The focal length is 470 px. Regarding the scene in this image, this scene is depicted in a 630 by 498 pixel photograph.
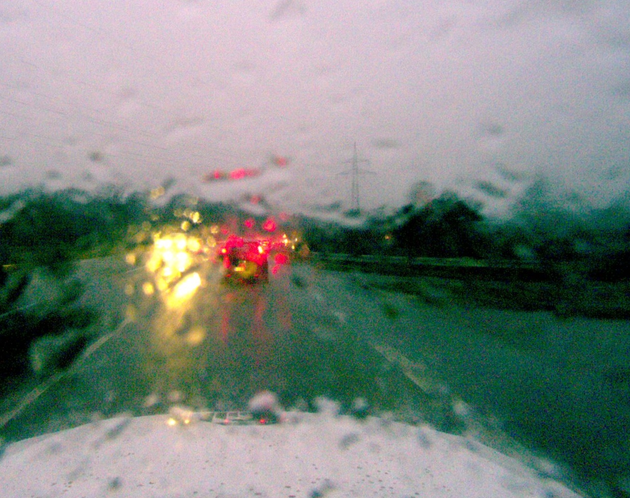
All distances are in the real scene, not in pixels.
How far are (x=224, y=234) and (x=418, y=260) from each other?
32.7ft

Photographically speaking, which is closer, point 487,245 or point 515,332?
point 515,332

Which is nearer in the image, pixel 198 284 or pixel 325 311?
pixel 325 311

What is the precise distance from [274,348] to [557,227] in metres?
25.2

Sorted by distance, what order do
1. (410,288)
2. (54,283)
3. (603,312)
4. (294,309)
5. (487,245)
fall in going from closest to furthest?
(54,283)
(294,309)
(603,312)
(410,288)
(487,245)

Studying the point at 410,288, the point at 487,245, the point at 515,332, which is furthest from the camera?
the point at 487,245

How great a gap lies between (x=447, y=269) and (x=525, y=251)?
5.11 meters

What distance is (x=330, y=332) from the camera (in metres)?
7.65

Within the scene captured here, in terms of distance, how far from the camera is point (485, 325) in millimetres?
8970

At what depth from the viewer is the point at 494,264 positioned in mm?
19741

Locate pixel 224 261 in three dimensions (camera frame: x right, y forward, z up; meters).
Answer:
(-2.75, 13.59, -0.37)

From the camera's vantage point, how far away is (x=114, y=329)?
716 cm

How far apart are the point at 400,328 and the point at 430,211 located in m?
13.7

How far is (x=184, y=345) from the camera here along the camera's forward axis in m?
6.47

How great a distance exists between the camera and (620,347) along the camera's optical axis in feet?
25.9

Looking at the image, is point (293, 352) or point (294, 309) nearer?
point (293, 352)

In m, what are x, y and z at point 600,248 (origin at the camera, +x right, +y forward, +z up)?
(12.05, 23.10, 0.08)

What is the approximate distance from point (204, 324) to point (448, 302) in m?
6.69

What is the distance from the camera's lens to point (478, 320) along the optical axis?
940 centimetres

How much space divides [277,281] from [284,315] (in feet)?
16.1

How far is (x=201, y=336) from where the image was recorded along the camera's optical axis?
6.77 meters

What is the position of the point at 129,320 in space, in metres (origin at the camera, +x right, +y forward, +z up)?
(-3.33, 7.96, -1.26)

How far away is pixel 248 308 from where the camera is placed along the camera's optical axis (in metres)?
13.6
